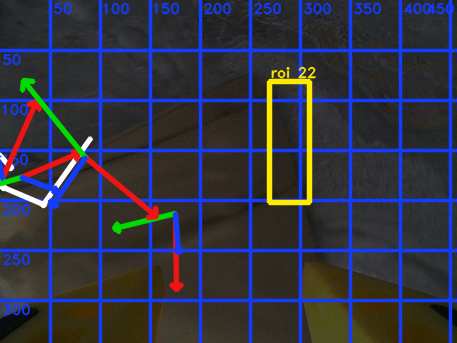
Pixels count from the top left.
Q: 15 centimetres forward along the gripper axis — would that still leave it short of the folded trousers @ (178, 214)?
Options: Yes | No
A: No
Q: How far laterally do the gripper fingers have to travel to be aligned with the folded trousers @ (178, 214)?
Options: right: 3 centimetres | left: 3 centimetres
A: left: 3 centimetres
